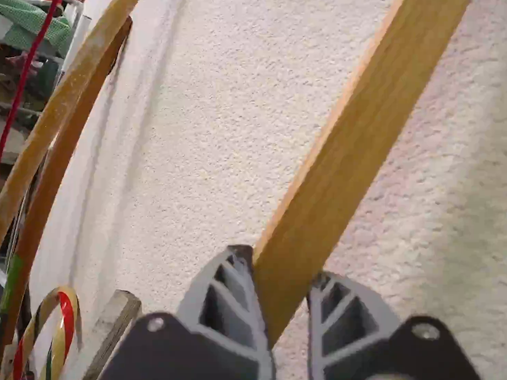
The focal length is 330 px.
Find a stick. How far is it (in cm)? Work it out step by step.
Position in the image: (394, 82)
Endpoints: (358, 63), (419, 97)
Span in pixels = √((419 − 358)² + (97 − 63)²) = 70 px
Physical span ≈ 2.2 cm
Depth = focal length × physical span / span in pixels = 330 × 2.2 / 70 = 10.4 cm
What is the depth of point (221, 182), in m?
0.231
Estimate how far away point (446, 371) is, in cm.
6.2
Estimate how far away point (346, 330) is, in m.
0.086
